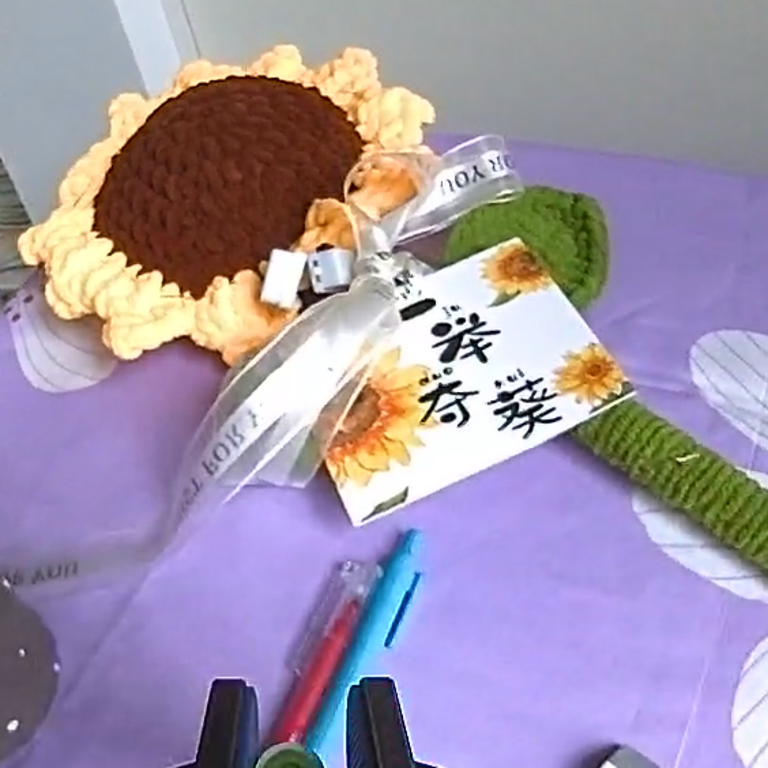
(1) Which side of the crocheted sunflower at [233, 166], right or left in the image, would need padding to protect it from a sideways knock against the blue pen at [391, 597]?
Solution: Right.
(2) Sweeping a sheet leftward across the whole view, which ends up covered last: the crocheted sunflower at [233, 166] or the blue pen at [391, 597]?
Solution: The crocheted sunflower.
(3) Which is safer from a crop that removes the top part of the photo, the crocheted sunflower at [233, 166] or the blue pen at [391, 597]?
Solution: The blue pen.
